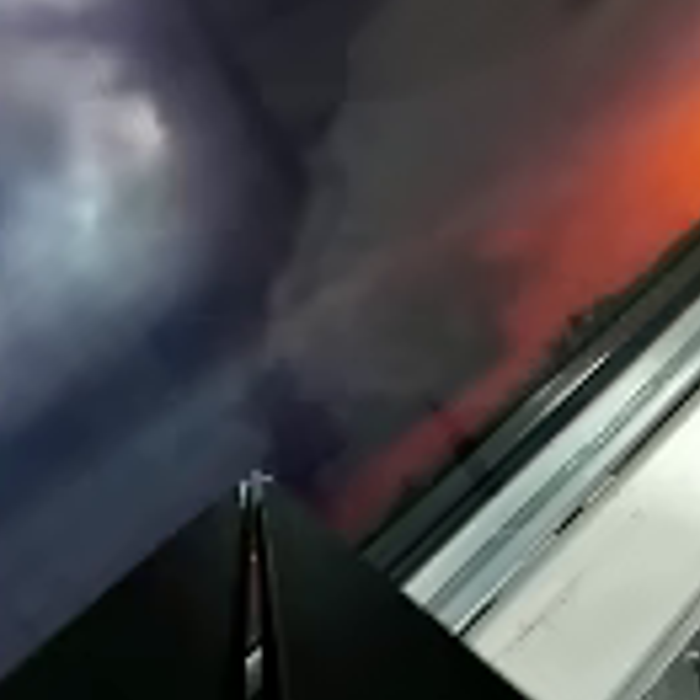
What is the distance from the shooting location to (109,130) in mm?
513

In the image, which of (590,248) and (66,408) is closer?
(66,408)

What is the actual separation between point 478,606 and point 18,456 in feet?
0.80

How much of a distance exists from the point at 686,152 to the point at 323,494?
13.25 inches

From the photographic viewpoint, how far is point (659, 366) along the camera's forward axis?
737mm

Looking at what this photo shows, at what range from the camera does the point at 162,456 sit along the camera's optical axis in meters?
0.55

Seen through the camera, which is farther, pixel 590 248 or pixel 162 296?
pixel 590 248

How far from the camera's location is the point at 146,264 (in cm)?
53.1

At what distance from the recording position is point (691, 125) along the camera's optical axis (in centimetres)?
78.7

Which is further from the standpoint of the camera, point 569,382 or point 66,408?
point 569,382

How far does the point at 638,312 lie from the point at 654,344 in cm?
2.0

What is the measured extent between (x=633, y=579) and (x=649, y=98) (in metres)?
0.28

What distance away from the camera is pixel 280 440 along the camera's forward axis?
585 millimetres

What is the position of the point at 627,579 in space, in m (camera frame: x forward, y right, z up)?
(0.679, 0.142, -0.118)

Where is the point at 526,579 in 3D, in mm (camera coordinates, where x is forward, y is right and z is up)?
(648, 87, -114)

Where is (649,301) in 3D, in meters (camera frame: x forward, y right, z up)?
(0.744, 0.168, 0.027)

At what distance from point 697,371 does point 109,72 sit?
39.9 cm

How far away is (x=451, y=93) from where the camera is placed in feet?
2.10

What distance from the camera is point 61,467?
1.692 ft

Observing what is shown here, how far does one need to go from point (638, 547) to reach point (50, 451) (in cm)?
32.9

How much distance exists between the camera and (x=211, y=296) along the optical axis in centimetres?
56.0
